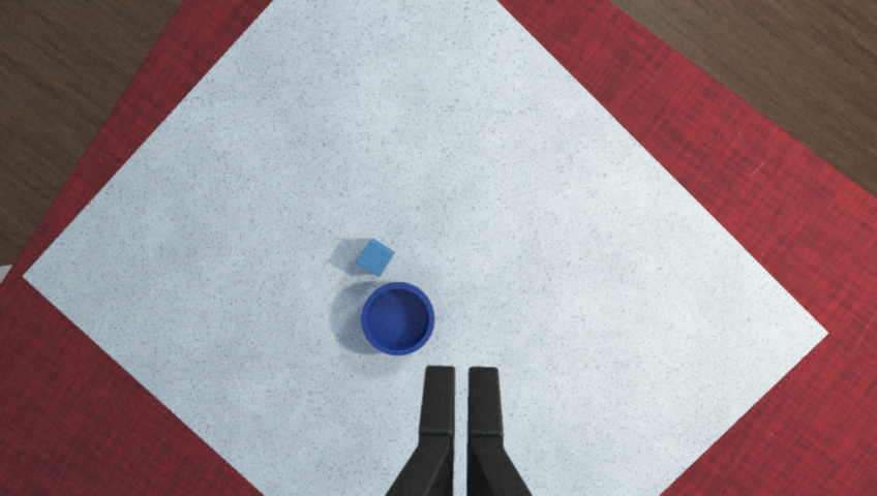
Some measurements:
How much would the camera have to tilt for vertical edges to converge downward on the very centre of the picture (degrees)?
About 5°.
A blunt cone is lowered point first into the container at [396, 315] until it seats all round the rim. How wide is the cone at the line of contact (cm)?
About 5 cm.
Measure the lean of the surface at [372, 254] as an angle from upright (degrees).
About 90°.
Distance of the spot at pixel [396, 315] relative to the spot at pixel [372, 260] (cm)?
About 5 cm.
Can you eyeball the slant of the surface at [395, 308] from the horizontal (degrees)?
About 0°.
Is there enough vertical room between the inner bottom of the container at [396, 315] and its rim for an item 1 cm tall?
Yep.
